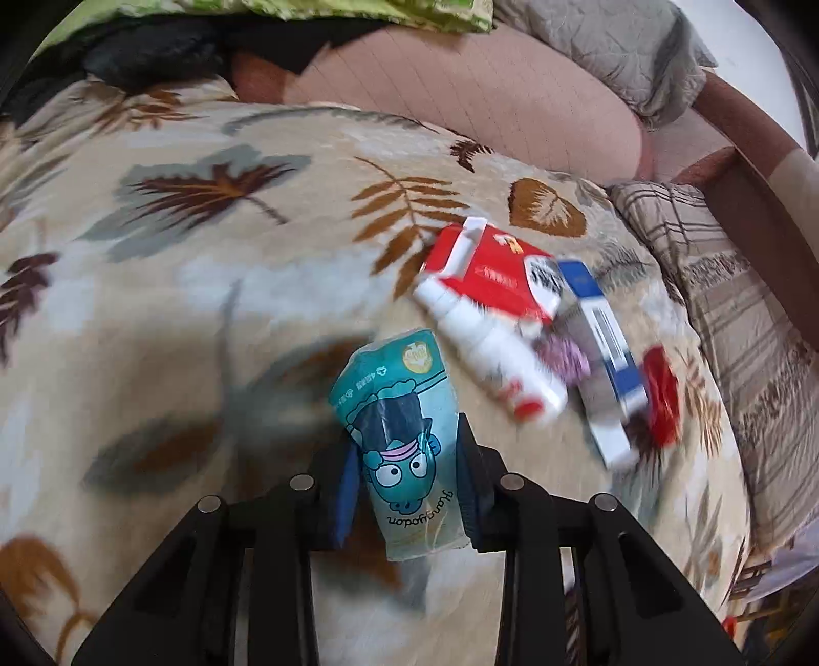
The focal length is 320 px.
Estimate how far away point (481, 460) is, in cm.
8.7
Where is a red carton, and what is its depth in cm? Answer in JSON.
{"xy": [492, 279], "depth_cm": 17.2}
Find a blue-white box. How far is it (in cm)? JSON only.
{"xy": [604, 353], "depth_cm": 16.3}
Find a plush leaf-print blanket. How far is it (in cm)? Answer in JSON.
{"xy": [179, 307], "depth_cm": 11.8}
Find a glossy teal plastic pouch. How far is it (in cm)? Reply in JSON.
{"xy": [405, 436], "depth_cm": 9.4}
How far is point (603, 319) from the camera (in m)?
0.17
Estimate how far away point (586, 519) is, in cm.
6.2
